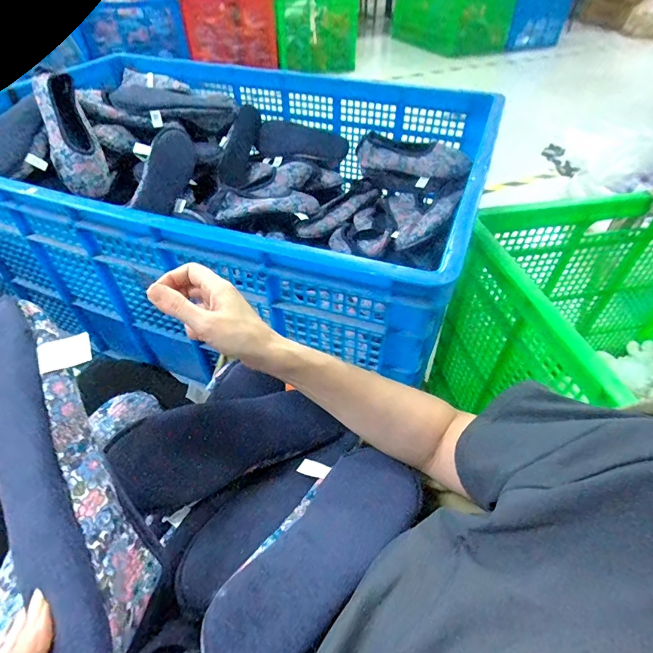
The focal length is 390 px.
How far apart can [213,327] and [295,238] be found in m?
0.67

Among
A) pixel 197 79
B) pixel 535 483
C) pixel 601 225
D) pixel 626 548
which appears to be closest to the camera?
pixel 626 548

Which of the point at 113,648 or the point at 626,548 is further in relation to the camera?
the point at 113,648

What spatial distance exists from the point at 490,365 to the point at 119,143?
3.091 ft

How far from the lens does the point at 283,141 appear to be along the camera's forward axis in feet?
3.82

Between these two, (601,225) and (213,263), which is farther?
(601,225)

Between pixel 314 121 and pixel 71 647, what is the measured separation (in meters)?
1.16

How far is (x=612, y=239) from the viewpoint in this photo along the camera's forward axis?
0.76 m

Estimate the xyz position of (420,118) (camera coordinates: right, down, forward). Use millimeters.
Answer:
(238, -531, 1003)

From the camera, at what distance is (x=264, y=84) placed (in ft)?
3.63

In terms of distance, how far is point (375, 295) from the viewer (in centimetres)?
44.8

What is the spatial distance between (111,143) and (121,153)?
2.8 centimetres

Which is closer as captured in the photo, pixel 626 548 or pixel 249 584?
pixel 626 548

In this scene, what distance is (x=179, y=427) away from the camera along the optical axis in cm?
41.5

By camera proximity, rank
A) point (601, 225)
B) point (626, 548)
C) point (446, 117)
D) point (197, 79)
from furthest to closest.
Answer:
point (197, 79)
point (446, 117)
point (601, 225)
point (626, 548)

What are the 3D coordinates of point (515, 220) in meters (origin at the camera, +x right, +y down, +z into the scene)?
(0.334, -0.187, 0.695)

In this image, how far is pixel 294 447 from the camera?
1.475 feet

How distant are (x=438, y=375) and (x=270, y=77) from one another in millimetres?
927

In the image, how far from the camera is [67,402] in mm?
265

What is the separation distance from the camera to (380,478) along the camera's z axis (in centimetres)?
40.6

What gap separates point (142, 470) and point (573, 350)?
50.3 cm

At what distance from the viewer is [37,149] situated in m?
0.82

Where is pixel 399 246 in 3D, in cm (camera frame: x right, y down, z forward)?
(14.8, -16.3, 80.2)
